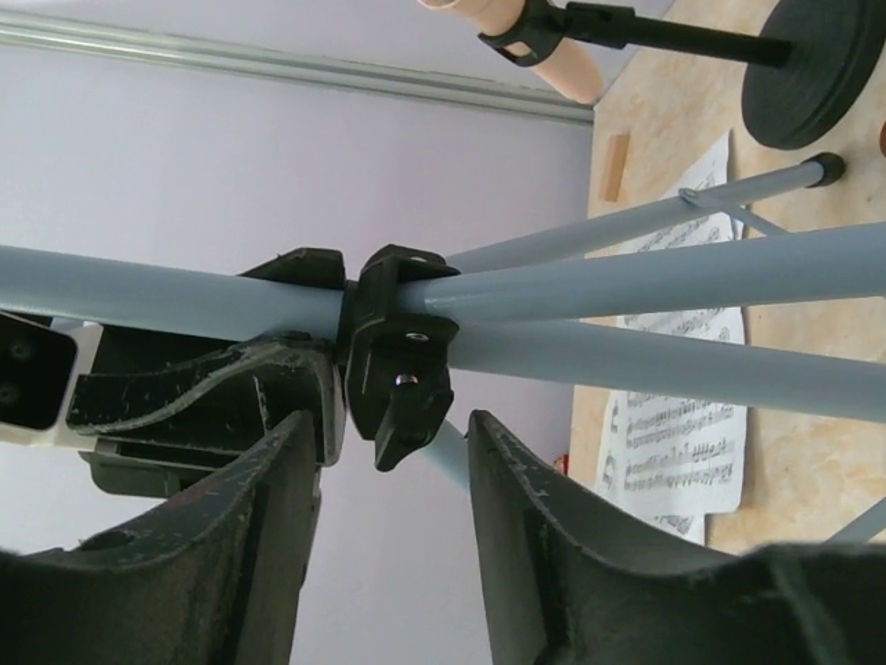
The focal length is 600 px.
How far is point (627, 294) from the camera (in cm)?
15.0
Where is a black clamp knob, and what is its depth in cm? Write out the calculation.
Position in the image: (398, 388)
Opposite edges: (399, 247), (399, 460)
Span in the image = 460 - 247 = 213 px
Actual span ≈ 5.8 cm
Distance from the camera = focal length * actual span / span in the image = 600 * 5.8 / 213 = 16.3 cm
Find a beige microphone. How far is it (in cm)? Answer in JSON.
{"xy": [569, 72], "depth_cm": 42.3}
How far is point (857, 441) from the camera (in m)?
0.315
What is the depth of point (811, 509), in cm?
34.0
